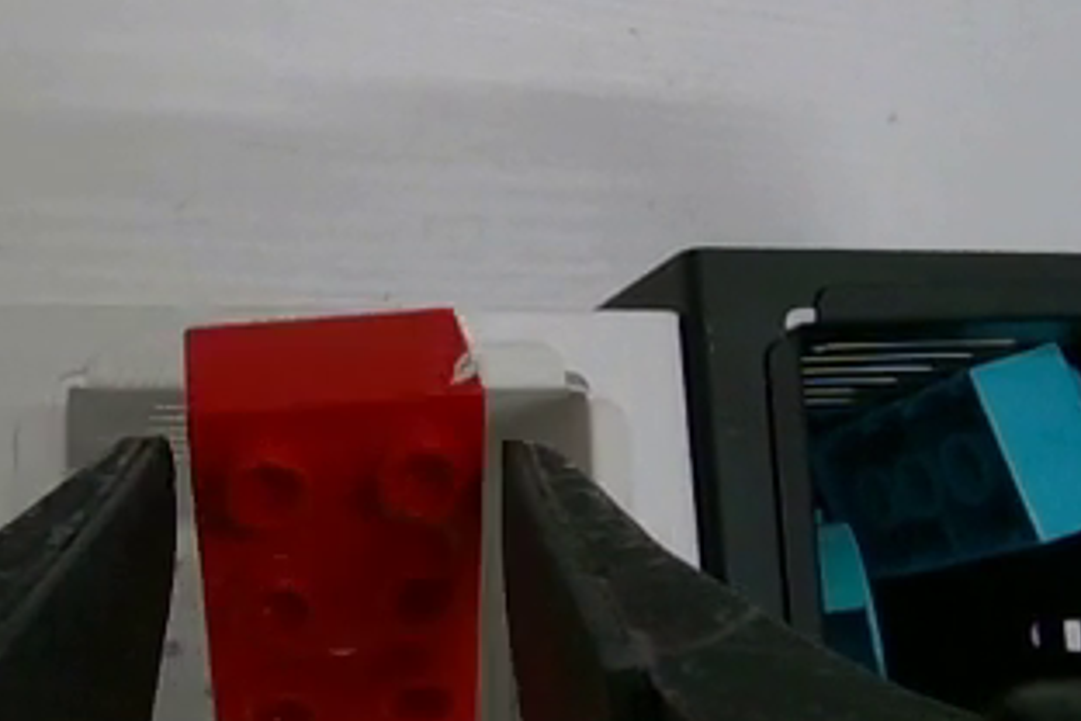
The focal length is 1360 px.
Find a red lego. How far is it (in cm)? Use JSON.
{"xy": [337, 431], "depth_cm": 14.3}
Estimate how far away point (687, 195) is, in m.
0.353
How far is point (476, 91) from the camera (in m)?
0.348
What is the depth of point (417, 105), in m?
0.345
